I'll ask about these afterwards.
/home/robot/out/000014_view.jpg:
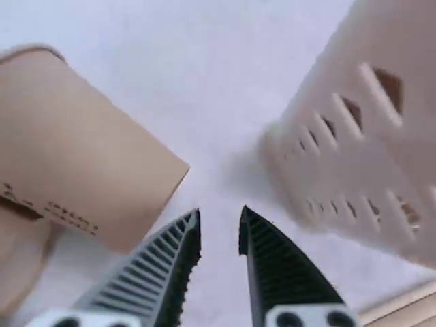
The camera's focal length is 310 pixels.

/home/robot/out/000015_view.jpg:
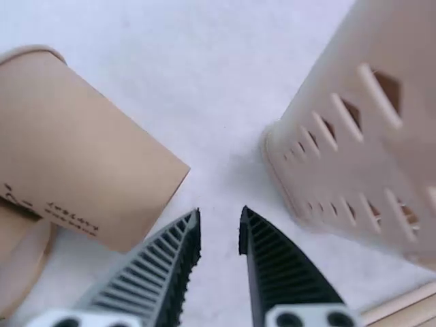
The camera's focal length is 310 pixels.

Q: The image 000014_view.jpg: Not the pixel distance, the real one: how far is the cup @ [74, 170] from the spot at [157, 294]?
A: It's about 6.1 centimeters.
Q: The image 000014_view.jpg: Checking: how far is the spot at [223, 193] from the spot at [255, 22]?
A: Approximately 10.2 centimeters.
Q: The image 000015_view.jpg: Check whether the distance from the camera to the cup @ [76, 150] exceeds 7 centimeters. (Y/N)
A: Y
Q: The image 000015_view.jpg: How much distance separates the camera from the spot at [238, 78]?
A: 18.1 centimeters.
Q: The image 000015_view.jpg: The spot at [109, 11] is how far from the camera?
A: 18.3 centimeters, roughly.
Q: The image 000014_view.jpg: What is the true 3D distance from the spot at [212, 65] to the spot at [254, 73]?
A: I get 2.5 centimeters.
